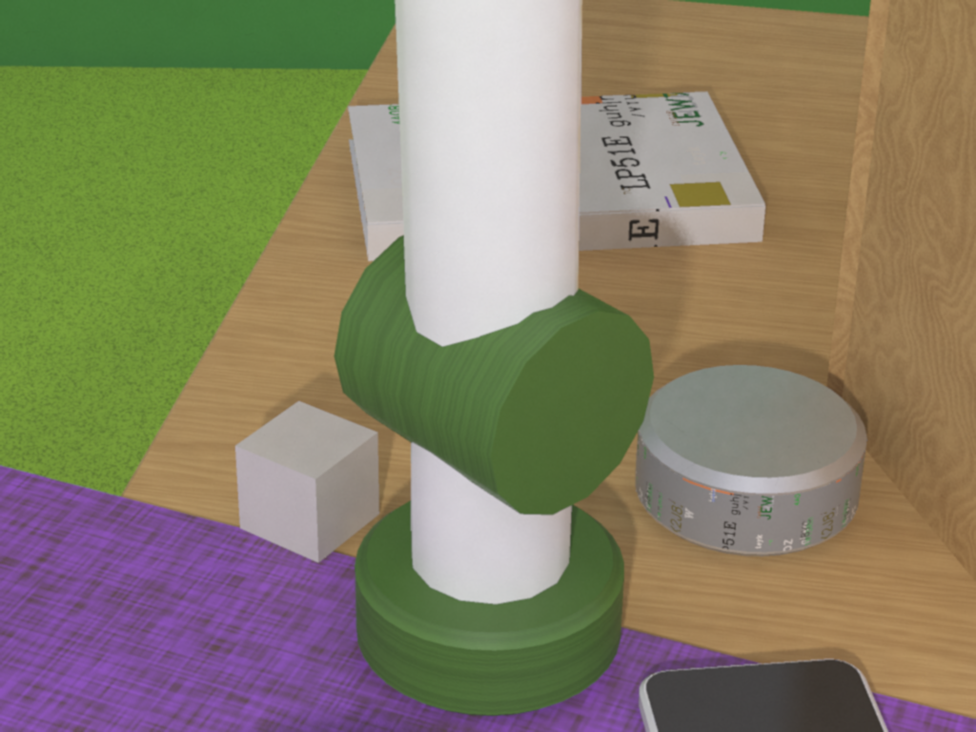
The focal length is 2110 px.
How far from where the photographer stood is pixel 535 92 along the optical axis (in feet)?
1.956

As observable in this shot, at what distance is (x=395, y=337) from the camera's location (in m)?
0.655

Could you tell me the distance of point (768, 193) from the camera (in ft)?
3.363

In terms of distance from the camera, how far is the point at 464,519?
67.4 centimetres

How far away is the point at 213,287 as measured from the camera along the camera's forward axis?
2.569m

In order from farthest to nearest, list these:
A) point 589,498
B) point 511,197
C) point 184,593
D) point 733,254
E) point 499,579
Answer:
1. point 733,254
2. point 589,498
3. point 184,593
4. point 499,579
5. point 511,197

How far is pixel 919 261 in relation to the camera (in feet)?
2.522

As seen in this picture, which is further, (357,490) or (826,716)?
(357,490)

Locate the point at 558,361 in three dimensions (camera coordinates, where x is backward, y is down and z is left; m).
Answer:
(-0.633, -0.001, -0.021)

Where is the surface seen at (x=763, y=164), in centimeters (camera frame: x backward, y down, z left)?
(-105.2, -10.0, -13.7)

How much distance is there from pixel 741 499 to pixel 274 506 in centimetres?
16.8

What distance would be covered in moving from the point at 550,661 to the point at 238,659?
0.110 metres

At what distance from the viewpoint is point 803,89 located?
1.130 meters

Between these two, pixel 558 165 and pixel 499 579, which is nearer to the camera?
pixel 558 165

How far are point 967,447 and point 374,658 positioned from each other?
226 millimetres

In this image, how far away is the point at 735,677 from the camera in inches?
27.61

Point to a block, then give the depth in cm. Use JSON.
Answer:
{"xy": [308, 480], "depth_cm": 74.8}

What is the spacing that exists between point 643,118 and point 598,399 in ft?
1.375
